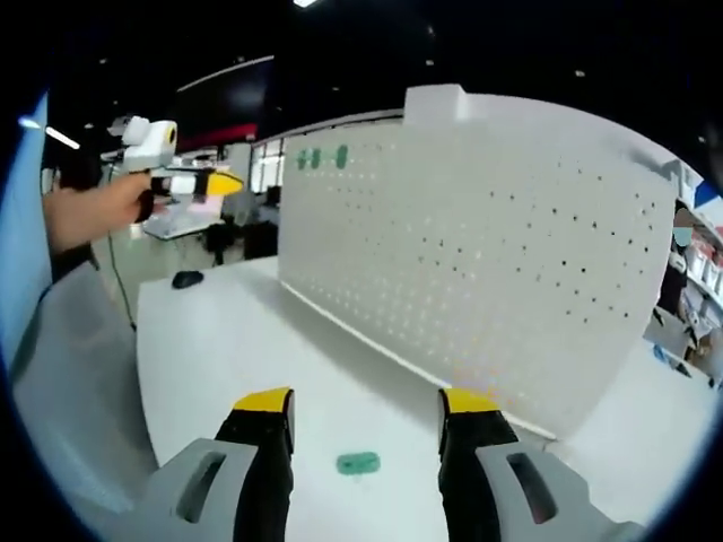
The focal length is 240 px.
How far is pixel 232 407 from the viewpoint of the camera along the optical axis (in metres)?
0.237

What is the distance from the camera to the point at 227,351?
0.332 m

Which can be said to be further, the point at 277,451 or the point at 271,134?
the point at 271,134

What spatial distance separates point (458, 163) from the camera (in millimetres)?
253

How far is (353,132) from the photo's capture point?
351 millimetres

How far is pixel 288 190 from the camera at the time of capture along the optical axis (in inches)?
19.99

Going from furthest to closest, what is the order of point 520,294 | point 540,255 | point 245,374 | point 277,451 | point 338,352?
point 338,352, point 245,374, point 520,294, point 540,255, point 277,451

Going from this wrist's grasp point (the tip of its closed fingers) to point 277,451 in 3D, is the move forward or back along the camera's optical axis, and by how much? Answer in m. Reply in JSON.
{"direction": "back", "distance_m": 0.064}

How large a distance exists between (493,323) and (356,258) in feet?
0.783

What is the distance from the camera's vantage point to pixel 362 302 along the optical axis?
0.411 metres

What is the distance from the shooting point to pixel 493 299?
259 millimetres

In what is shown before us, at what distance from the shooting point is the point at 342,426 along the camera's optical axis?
0.248 meters

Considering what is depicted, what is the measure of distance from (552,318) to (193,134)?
45.50 inches

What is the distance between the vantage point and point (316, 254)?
473mm

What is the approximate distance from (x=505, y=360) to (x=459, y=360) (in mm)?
68

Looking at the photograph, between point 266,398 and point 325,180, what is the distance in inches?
15.90

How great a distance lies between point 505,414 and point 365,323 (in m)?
0.279

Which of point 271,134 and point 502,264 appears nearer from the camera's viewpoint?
point 502,264

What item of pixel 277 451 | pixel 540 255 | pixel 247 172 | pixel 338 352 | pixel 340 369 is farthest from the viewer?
pixel 247 172

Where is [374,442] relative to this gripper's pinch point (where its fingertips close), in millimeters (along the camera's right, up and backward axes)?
(-1, -132, -102)

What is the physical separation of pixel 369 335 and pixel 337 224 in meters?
0.206

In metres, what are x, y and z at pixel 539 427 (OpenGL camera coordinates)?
(0.247, -0.210, -0.223)

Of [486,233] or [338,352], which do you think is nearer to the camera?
[486,233]

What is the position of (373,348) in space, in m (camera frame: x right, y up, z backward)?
(0.013, -0.120, -0.405)

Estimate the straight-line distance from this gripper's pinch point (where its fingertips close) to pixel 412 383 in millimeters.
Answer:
234

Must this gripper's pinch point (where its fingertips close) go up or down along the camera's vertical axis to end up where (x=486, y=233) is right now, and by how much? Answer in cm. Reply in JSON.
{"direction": "up", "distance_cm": 10.9}

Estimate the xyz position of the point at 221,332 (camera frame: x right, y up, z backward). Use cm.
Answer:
(-26.3, -9.7, -37.4)
